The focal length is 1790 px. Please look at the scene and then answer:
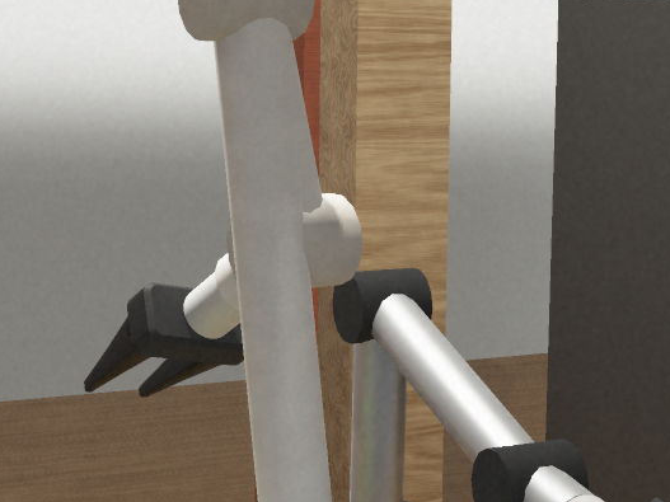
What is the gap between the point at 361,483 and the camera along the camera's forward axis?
5.073 feet

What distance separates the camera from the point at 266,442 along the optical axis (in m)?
1.280

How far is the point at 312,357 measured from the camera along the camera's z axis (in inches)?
50.76

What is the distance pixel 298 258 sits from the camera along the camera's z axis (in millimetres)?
1285

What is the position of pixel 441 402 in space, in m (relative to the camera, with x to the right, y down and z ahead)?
(0.084, 0.119, 1.404)

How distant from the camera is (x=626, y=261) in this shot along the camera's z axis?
184.0 cm

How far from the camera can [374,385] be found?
152.6 centimetres

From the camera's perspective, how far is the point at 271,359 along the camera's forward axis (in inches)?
50.26

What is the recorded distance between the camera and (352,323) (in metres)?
1.515

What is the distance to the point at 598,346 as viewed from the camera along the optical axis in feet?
6.229
